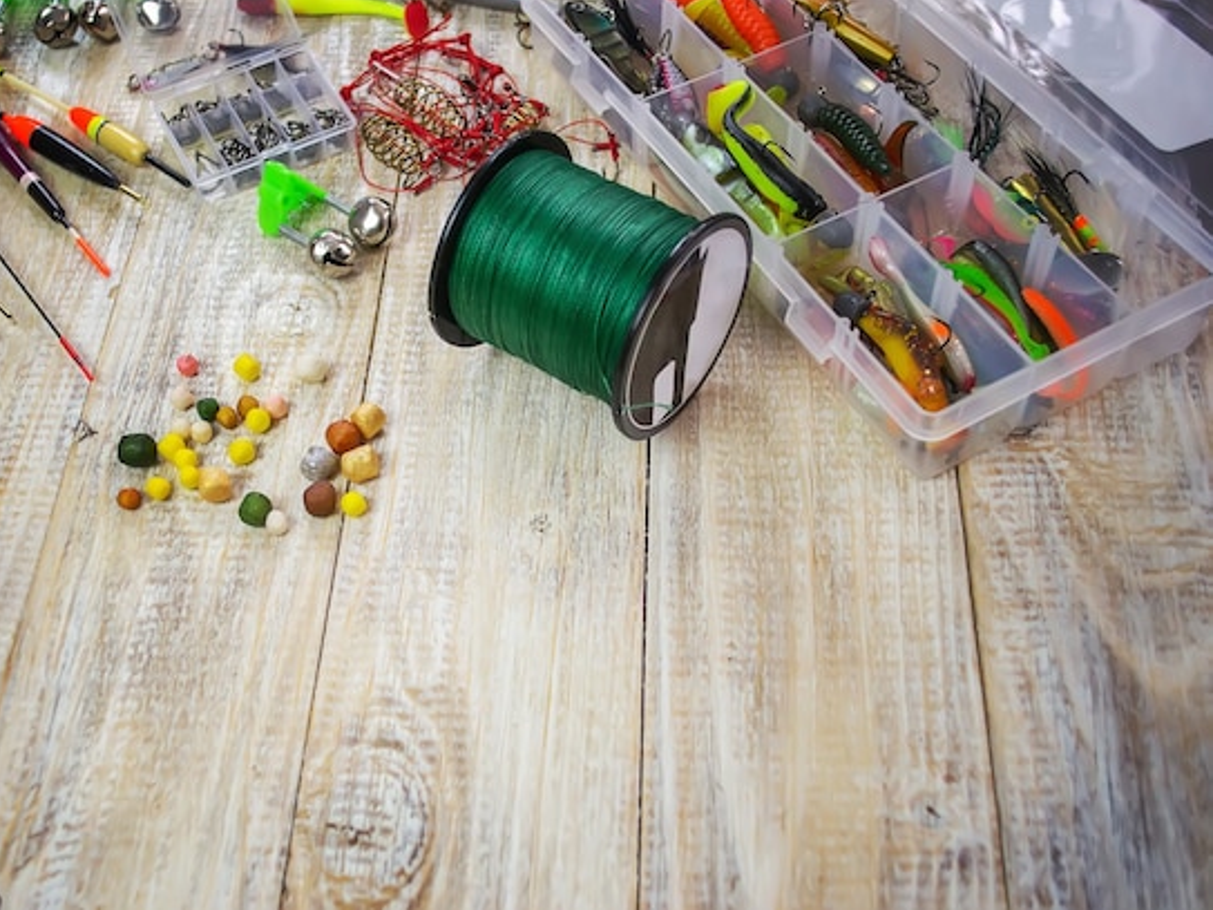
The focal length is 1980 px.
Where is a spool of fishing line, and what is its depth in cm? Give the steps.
Position in the image: (588, 280)
Edge pixels: (450, 215), (724, 343)
Apparent size = √((724 − 450)² + (343 − 215)²) = 302 px
Real size ≈ 9.7 cm
Depth = focal length × real size ÷ apparent size = 1980 × 9.7 ÷ 302 = 63.6 cm
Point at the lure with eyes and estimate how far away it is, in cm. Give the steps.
Position in the image: (899, 347)
Edge pixels: (845, 291), (948, 403)
Apparent size = √((948 − 845)² + (403 − 291)²) = 152 px
Real size ≈ 5.0 cm
Depth = focal length × real size ÷ apparent size = 1980 × 5.0 ÷ 152 = 65.1 cm
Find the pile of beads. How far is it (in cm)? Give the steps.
Position in the image: (244, 450)
Edge pixels: (119, 443), (380, 457)
Apparent size = √((380 − 119)² + (457 − 443)²) = 261 px
Real size ≈ 8.8 cm
Depth = focal length × real size ÷ apparent size = 1980 × 8.8 ÷ 261 = 66.8 cm
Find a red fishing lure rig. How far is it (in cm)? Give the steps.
Position in the image: (436, 108)
Edge pixels: (354, 115), (541, 101)
Apparent size = √((541 − 354)² + (115 − 101)²) = 188 px
Real size ≈ 7.3 cm
Depth = focal length × real size ÷ apparent size = 1980 × 7.3 ÷ 188 = 76.9 cm
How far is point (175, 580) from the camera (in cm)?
64.6
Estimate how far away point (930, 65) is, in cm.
74.6
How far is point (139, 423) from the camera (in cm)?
68.5
